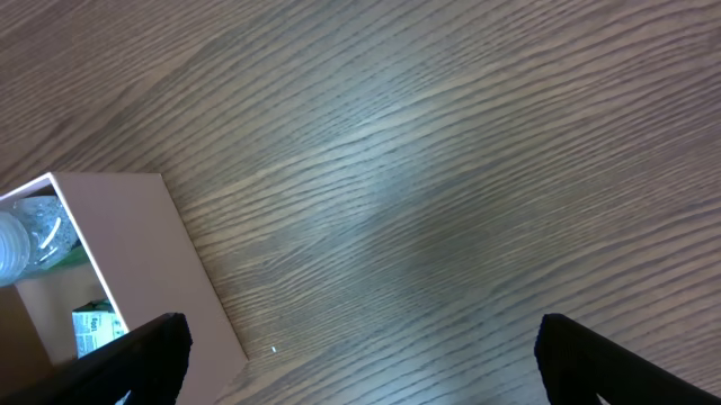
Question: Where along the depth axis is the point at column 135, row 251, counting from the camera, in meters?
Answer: ~0.257 meters

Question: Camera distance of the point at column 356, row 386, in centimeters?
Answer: ~31.3 centimeters

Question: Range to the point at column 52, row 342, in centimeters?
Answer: ~34.4 centimeters

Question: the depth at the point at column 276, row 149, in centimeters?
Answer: ~30.9 centimeters

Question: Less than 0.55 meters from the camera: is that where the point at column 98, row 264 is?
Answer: yes

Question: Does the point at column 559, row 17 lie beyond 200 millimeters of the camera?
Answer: yes

